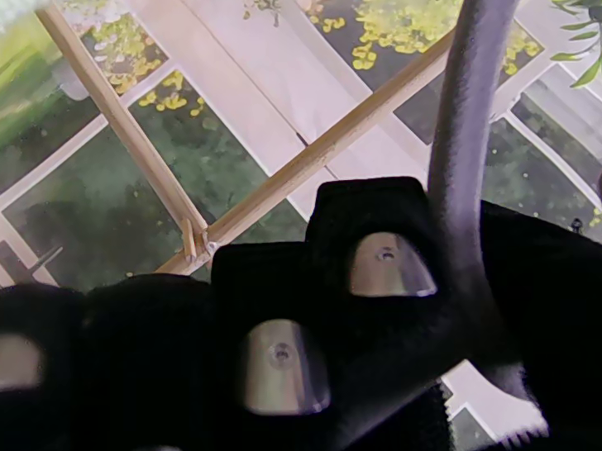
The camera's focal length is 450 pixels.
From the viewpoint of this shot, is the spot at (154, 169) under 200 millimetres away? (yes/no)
no

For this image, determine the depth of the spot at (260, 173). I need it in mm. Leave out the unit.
408

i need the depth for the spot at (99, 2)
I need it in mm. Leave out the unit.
418

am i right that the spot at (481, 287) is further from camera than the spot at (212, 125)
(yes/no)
no

